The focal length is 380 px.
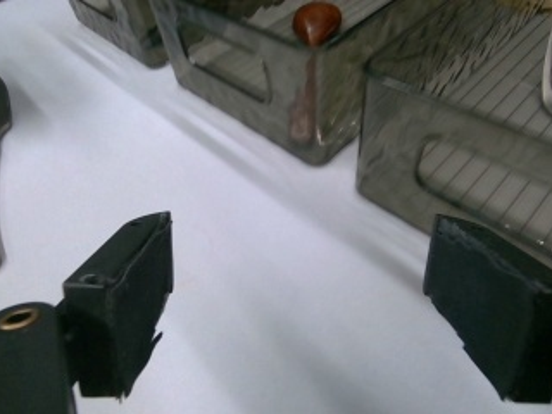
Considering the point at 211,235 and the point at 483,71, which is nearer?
the point at 211,235

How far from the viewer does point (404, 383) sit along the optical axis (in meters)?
0.15

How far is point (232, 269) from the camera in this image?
0.19 m

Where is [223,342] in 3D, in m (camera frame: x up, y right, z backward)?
(-0.060, -0.024, -0.166)

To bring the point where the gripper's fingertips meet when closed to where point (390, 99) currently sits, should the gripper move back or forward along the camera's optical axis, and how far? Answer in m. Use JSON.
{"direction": "forward", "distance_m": 0.040}

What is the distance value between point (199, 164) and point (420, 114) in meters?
0.14

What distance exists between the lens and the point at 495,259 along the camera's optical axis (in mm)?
75

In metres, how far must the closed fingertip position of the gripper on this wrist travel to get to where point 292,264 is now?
0.08

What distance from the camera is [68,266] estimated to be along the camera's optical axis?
0.20 metres

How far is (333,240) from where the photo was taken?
0.634 feet

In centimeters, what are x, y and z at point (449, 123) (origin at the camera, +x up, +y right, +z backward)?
(3.1, 6.4, -14.1)

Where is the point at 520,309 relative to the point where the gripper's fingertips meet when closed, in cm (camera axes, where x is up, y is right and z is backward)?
(-1.2, 3.9, 4.4)

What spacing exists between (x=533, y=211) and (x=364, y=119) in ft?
0.34

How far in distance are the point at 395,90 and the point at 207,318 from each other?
0.421ft

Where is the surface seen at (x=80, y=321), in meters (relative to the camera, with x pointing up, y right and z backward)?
(-0.020, -0.034, -0.063)

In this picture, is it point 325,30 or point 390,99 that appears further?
point 325,30

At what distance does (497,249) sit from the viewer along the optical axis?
7.8 centimetres

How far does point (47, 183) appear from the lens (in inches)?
9.49

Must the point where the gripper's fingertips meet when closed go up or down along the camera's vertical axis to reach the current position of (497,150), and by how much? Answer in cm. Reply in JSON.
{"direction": "up", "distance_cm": 2.6}

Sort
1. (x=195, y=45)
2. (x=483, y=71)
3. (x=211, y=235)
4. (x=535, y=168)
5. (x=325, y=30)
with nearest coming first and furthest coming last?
(x=535, y=168)
(x=211, y=235)
(x=195, y=45)
(x=483, y=71)
(x=325, y=30)

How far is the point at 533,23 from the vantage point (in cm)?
29.8

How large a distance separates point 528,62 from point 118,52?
13.08 inches

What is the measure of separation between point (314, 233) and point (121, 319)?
139 mm

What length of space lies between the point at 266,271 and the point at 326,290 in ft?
0.10

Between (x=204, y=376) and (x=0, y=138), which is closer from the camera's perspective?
(x=204, y=376)

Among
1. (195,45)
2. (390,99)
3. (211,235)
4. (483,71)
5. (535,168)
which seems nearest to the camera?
(535,168)

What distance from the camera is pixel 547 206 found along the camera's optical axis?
195 millimetres
